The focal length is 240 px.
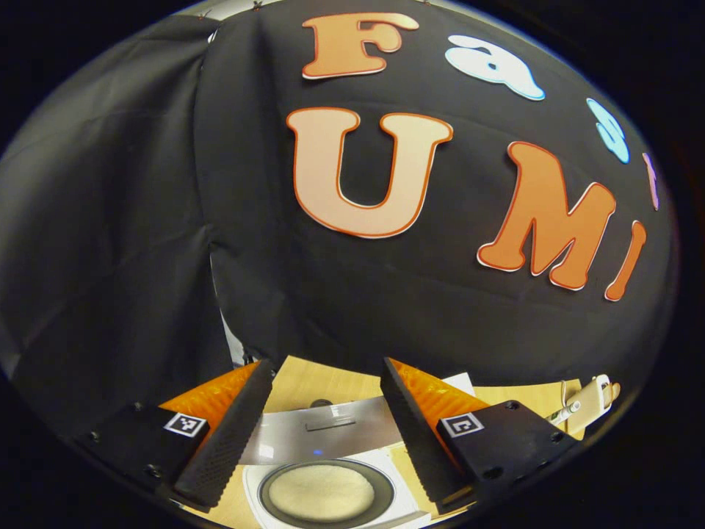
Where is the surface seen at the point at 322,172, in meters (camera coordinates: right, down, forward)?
(-0.048, -0.176, 0.365)

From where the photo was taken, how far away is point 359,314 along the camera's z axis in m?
0.475

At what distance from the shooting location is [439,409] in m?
0.082

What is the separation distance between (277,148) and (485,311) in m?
0.569

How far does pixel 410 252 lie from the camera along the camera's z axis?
392 mm

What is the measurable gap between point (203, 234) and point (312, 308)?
1.329 feet

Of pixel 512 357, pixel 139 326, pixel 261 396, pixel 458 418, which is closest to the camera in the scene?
pixel 458 418

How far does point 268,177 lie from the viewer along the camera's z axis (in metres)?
0.458

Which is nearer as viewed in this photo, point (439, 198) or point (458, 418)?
point (458, 418)

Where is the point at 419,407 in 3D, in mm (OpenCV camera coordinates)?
(33, 74, 86)

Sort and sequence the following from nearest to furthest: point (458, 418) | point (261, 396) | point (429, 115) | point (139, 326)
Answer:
point (458, 418) → point (261, 396) → point (429, 115) → point (139, 326)

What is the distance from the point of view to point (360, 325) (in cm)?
48.9

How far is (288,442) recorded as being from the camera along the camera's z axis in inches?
4.14

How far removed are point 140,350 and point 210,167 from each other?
0.575 m

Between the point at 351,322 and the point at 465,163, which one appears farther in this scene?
the point at 351,322

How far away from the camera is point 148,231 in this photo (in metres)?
0.386

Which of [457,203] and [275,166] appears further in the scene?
[275,166]

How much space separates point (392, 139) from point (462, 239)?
0.698 feet

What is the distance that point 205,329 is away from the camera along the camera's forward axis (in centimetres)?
67.9

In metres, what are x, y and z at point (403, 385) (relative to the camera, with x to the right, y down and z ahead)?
(0.029, 0.073, 0.109)

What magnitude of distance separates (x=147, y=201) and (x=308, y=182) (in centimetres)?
38.2

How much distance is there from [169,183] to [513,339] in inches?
37.01

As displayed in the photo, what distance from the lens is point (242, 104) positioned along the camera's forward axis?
336mm
